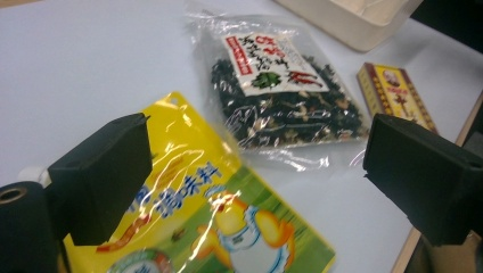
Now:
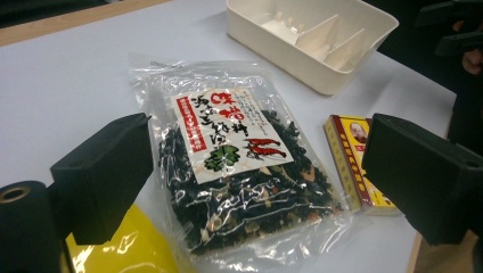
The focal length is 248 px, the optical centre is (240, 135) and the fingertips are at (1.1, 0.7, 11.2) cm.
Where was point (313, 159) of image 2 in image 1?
[347, 96]
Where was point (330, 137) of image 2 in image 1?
[363, 82]
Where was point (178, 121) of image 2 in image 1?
[228, 53]
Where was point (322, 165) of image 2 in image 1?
[355, 101]
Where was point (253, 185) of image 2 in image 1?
[293, 103]
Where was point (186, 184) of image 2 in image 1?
[235, 95]
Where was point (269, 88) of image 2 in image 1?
[307, 38]
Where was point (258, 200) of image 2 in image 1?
[296, 114]
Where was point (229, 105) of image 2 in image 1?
[272, 46]
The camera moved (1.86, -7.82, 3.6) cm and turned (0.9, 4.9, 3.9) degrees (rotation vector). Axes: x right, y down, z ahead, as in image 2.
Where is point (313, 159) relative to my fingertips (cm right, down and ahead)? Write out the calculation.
Match in image 1: (347, 96)
Lens distortion: small
Without the rotation = (347, 96) rotated by (-0.9, -4.9, -3.9) degrees = (320, 95)
Shift in y = 95 − 159 = -64 px
Pixels from centre = 95 − 135 = -40 px
Depth = (focal length × move down − pixels from centre × move ahead) / shift = (248 × (-7.82) − (-40) × 3.6) / (-64) = (-1939.36 − (-144)) / (-64) = -1795.36 / (-64) = 28.1 cm
Right of the camera = (x − centre x) × depth / focal length = (313 − 240) × 28.1 / 248 = 8.3 cm
Down from the camera = (y − centre y) × depth / focal length = (159 − 135) × 28.1 / 248 = 2.7 cm
From the fingertips = (right, down, depth) − fingertips = (8.3, 2.7, 28.1) − (1.1, 0.7, 11.2) = (7.2, 2.0, 16.9) cm
Would the fingertips close on that exact spot? no
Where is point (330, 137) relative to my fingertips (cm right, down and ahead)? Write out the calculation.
Match in image 1: (363, 82)
Lens distortion: small
Without the rotation = (363, 82) rotated by (-0.9, -4.9, -3.9) degrees = (334, 81)
Shift in y = 81 − 137 = -56 px
Pixels from centre = 81 − 135 = -54 px
Depth = (focal length × move down − pixels from centre × move ahead) / shift = (248 × (-7.82) − (-54) × 3.6) / (-56) = (-1939.36 − (-194.4)) / (-56) = -1744.96 / (-56) = 31.2 cm
Right of the camera ≈ 11.5 cm
Down from the camera ≈ 0.1 cm
From the fingertips = (right, down, depth) − fingertips = (11.5, 0.1, 31.2) − (1.1, 0.7, 11.2) = (10.4, -0.6, 20.0) cm
Would the fingertips close on that exact spot? no
